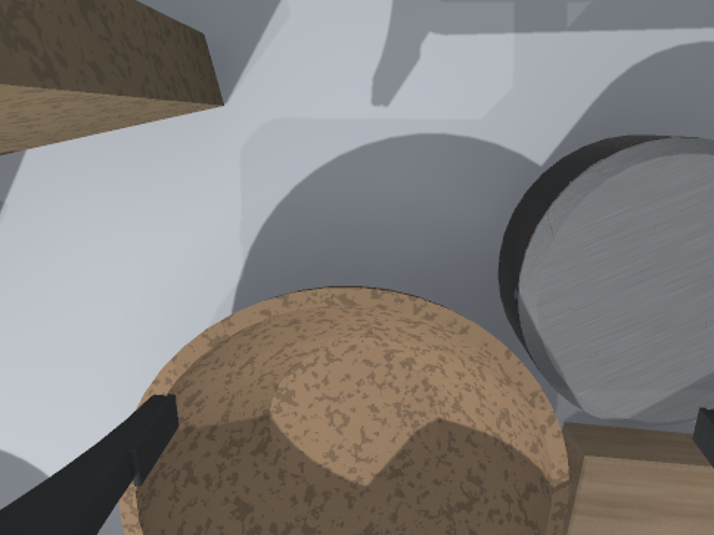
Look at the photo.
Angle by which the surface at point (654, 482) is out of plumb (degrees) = 90 deg
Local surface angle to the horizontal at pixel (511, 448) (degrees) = 56 deg
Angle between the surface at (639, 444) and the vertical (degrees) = 0 deg
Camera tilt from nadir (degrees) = 15 deg
